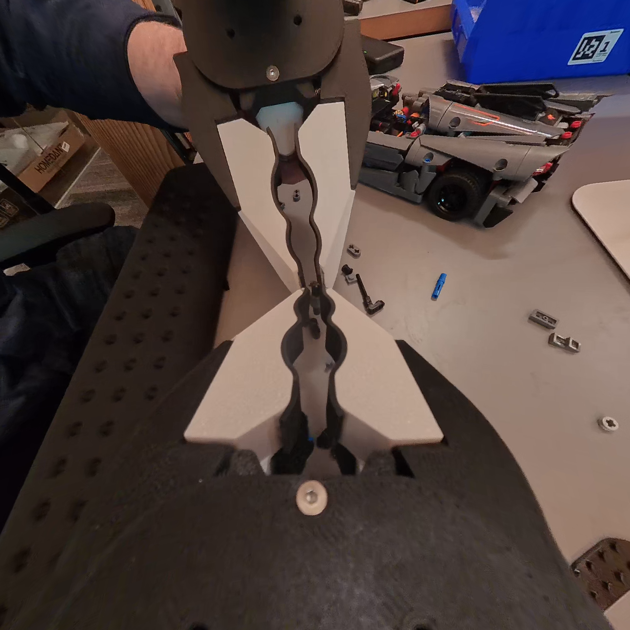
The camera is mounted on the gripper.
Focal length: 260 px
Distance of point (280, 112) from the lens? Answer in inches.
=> 5.7 inches
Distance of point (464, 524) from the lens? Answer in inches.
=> 1.8 inches
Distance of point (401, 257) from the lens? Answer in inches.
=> 9.5 inches
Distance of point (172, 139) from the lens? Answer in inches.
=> 16.8 inches
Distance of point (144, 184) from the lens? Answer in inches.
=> 24.9 inches
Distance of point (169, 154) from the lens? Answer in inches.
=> 22.6 inches
